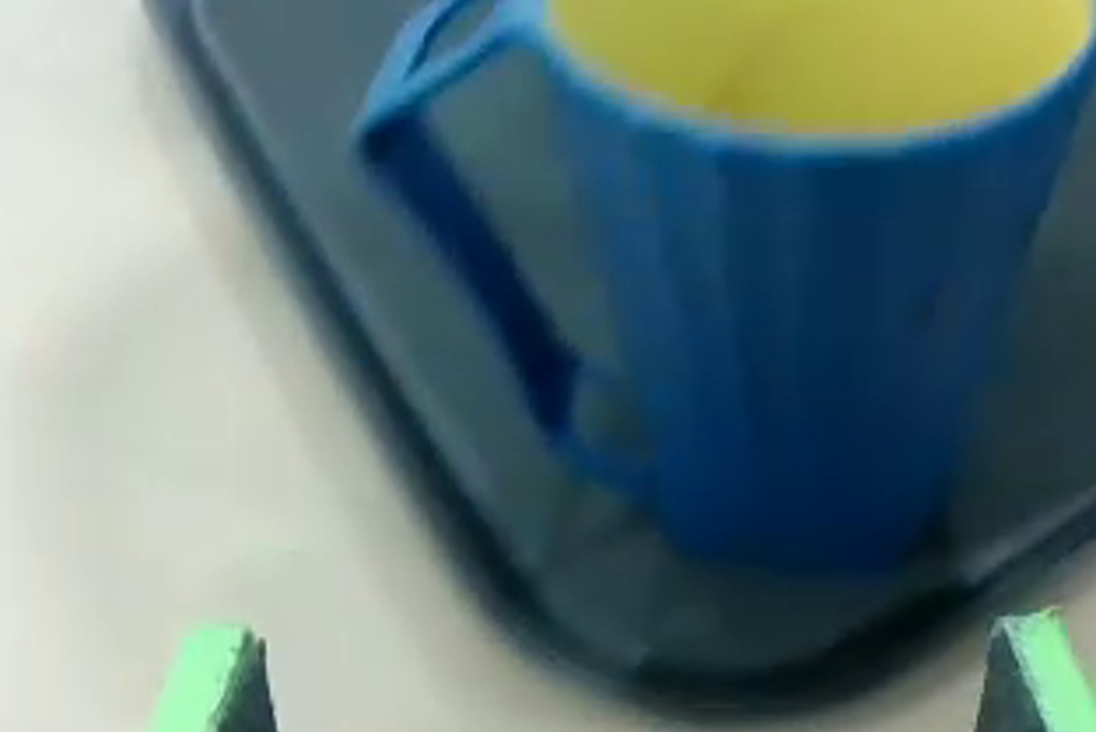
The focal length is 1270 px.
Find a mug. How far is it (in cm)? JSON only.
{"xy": [779, 225], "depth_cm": 15.5}
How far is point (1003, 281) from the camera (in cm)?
18.0
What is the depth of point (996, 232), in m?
0.165
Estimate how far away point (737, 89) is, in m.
0.202
